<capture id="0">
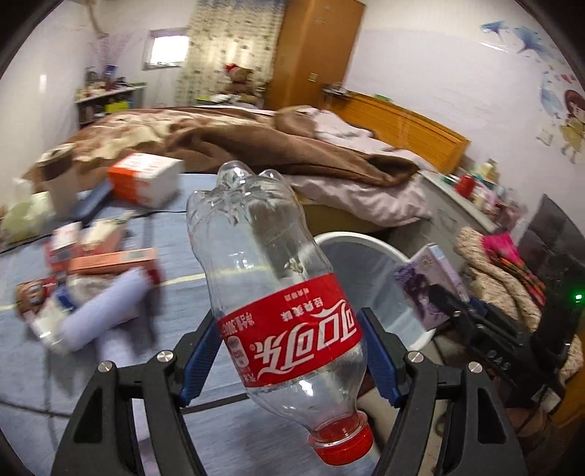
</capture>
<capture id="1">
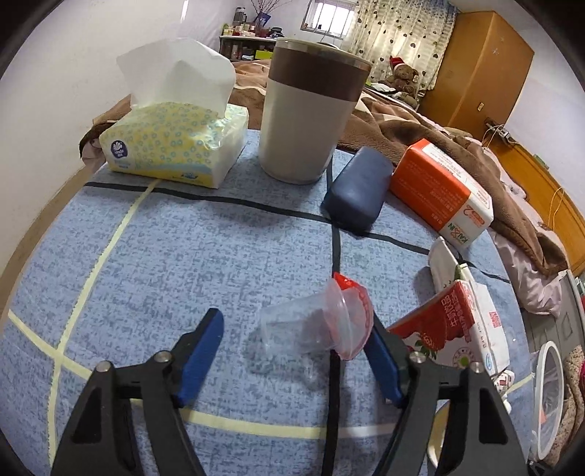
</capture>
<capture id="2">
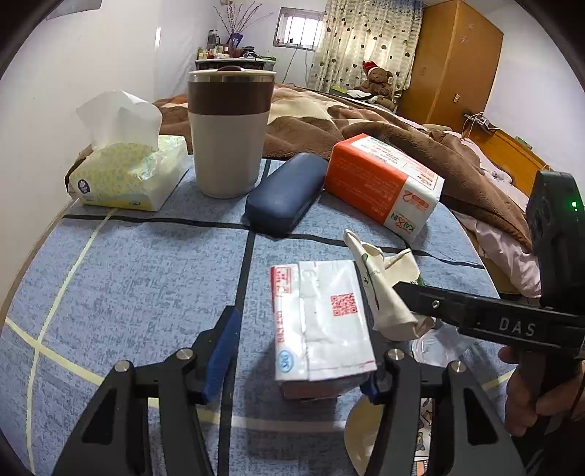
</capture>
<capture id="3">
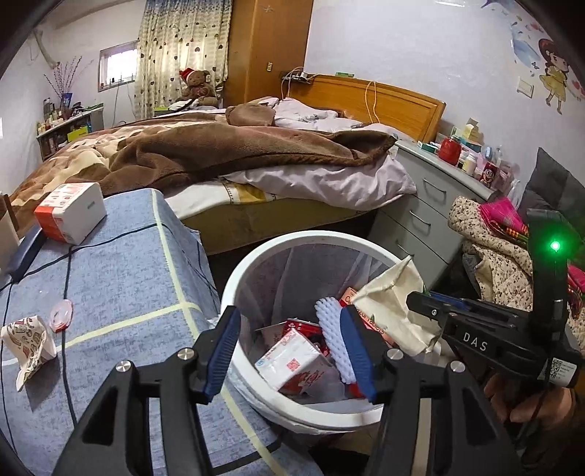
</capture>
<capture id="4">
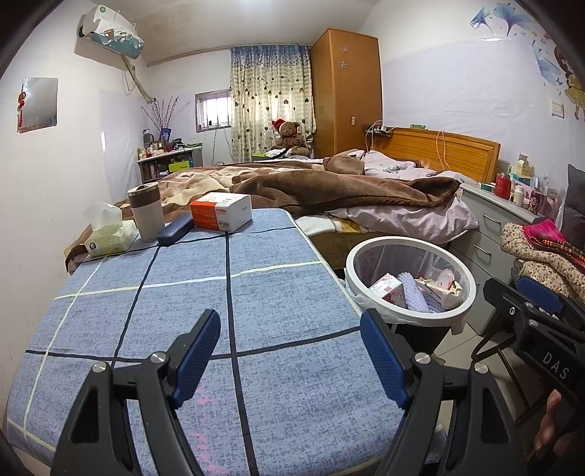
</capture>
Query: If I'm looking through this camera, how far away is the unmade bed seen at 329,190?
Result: 814 mm
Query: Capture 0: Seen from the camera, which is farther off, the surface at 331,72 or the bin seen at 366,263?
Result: the surface at 331,72
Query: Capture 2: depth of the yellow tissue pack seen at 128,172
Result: 167 mm
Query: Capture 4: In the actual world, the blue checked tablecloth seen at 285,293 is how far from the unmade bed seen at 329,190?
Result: 596 mm
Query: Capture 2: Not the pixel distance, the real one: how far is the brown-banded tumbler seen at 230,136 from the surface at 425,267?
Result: 232 mm
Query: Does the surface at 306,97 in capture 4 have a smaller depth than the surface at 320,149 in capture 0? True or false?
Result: false
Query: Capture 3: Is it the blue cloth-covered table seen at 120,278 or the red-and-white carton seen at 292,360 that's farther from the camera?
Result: the blue cloth-covered table
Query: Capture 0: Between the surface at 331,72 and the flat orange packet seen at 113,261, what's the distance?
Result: 2292 mm
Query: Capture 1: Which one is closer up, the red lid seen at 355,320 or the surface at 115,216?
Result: the red lid seen at 355,320
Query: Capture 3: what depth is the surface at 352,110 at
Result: 1195 mm
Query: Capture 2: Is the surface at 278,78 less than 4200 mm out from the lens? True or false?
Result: true
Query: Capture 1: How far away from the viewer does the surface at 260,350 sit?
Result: 116 mm
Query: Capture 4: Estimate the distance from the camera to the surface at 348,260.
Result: 371 mm
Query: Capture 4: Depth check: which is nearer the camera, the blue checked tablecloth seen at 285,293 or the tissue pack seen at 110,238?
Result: the blue checked tablecloth
